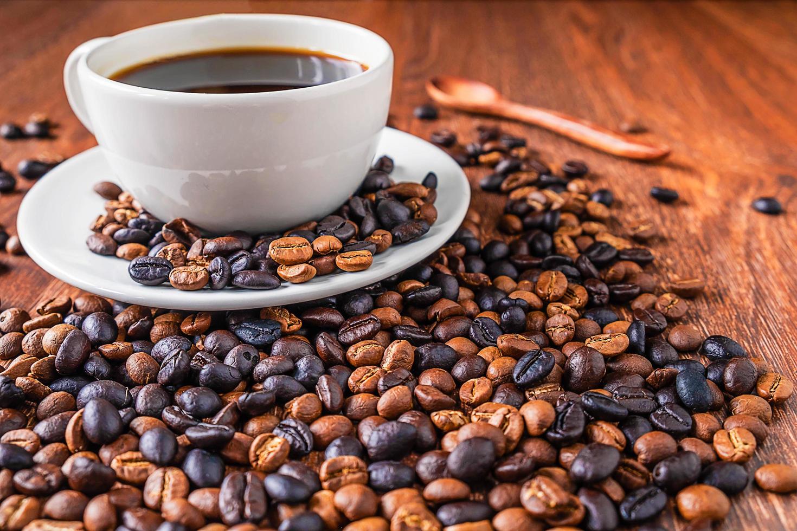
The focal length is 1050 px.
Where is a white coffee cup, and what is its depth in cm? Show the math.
Pixel: (236, 129)
Edge pixels: (78, 117), (381, 129)
Size in pixels = √((381 - 78)² + (129 - 117)²) = 303 px
Actual size ≈ 9.1 cm
Distance = focal length × actual size / size in pixels = 1050 × 9.1 / 303 = 31.5 cm
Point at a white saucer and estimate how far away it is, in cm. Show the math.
Pixel: (109, 274)
Edge pixels: (23, 243), (463, 217)
Size in pixels = √((463 - 23)² + (243 - 217)²) = 441 px
Actual size ≈ 13.7 cm
Distance = focal length × actual size / size in pixels = 1050 × 13.7 / 441 = 32.6 cm
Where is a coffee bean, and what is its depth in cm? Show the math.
Pixel: (703, 503)
Edge pixels: (675, 500), (730, 505)
Size in pixels = √((730 - 675)² + (505 - 500)²) = 55 px
Actual size ≈ 1.3 cm
Distance = focal length × actual size / size in pixels = 1050 × 1.3 / 55 = 24.8 cm
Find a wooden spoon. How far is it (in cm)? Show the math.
Pixel: (537, 116)
Edge pixels: (426, 83), (663, 157)
Size in pixels = √((663 - 426)² + (157 - 83)²) = 248 px
Actual size ≈ 10.9 cm
Distance = focal length × actual size / size in pixels = 1050 × 10.9 / 248 = 46.1 cm
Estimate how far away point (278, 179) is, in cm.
31.4
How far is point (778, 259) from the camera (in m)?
0.360
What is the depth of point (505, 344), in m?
0.301
